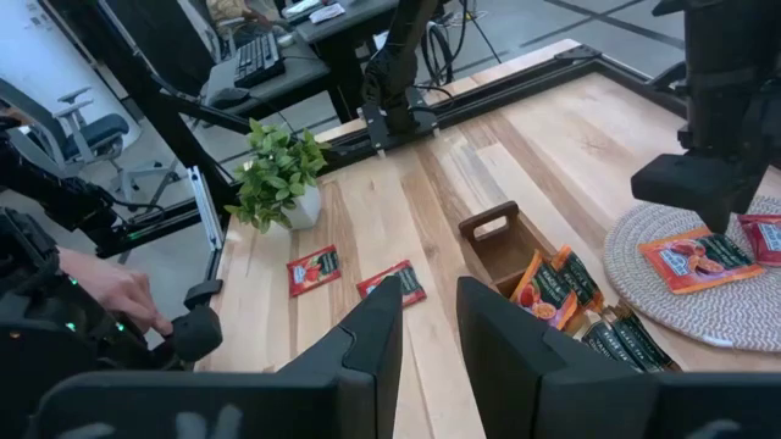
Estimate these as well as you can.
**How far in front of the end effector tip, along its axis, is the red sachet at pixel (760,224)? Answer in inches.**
10.1 inches

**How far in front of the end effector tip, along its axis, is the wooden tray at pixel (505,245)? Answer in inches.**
12.8 inches

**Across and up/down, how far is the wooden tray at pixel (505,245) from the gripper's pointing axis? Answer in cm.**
right 12.0 centimetres and down 13.2 centimetres

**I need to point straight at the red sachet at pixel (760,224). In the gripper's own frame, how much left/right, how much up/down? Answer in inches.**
right 13.4 inches and down 3.1 inches

